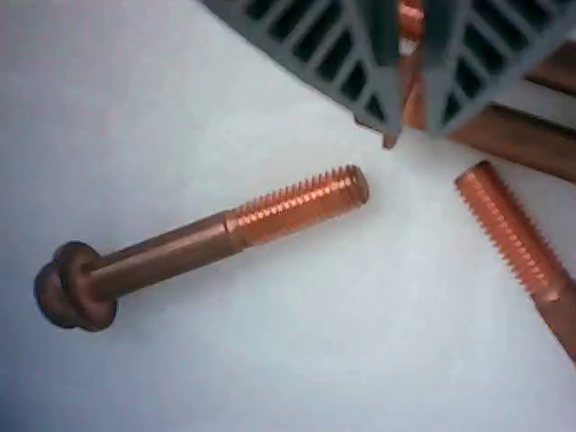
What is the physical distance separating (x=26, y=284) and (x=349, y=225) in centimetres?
12.9

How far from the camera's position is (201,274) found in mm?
154

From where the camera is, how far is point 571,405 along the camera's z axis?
13.8cm

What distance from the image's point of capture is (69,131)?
0.158 meters

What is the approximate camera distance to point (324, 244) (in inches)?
5.73

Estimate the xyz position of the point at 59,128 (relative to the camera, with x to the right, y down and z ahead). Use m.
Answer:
(-0.088, -0.034, 0.158)

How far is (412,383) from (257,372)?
0.056m

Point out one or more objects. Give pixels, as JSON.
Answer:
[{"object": "gripped bolt", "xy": [504, 135]}, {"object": "loose bolt", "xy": [207, 238]}]

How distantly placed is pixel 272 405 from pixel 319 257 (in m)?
0.058

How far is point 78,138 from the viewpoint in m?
0.158

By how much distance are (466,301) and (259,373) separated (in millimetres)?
79

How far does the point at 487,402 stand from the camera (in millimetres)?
141

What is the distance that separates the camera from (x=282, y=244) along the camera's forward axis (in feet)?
0.482

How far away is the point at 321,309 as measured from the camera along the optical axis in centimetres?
14.7

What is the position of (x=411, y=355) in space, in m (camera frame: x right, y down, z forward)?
(0.044, 0.049, 0.143)
